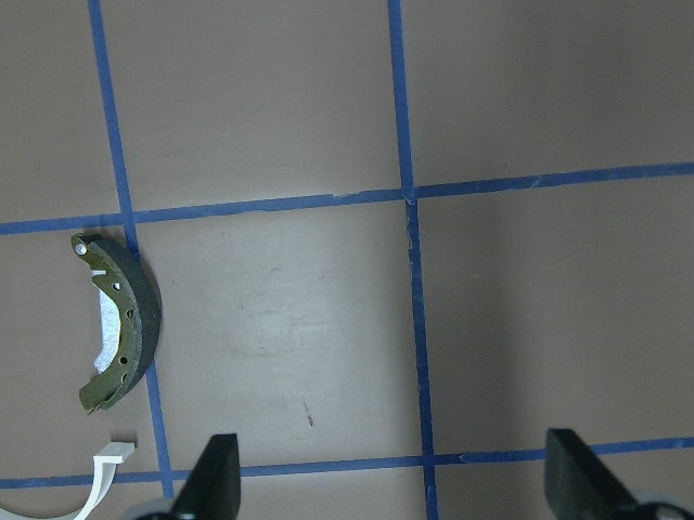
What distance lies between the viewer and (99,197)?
1.390ft

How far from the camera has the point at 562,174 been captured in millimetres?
407

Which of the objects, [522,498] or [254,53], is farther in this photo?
[522,498]

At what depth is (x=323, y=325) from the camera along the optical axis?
434 millimetres

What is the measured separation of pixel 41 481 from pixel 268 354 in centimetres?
25.1

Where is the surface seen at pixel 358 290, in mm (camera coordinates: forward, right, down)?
(428, 7, 25)

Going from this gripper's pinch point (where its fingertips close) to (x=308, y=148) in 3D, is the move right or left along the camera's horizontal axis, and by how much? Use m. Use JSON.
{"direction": "left", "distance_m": 0.046}

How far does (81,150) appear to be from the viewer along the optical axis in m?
0.418

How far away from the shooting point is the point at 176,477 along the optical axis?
0.461 m

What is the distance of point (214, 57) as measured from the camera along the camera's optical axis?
0.403 metres

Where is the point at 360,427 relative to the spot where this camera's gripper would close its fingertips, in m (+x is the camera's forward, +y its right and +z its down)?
(0.287, -0.003, 0.090)

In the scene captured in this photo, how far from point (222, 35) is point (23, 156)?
0.647 ft

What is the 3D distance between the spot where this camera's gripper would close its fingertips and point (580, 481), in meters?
0.058

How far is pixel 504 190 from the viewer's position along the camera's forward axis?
410 millimetres

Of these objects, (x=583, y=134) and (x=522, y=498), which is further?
(x=522, y=498)

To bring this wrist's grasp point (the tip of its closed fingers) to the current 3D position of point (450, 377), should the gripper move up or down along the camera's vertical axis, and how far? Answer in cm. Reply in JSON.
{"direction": "down", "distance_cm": 4.3}

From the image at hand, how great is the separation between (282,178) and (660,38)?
1.038 ft

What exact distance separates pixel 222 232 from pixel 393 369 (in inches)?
7.40

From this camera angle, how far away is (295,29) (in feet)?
1.304

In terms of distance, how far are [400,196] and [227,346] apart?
0.649 feet

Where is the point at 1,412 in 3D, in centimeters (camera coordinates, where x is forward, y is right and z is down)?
(45.7, -31.8, 13.8)

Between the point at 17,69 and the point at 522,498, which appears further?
the point at 522,498

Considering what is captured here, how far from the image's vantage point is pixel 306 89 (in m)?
0.404

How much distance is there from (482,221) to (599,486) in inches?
12.49

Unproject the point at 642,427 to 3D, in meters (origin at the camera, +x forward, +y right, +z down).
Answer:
(0.438, 0.255, 0.145)
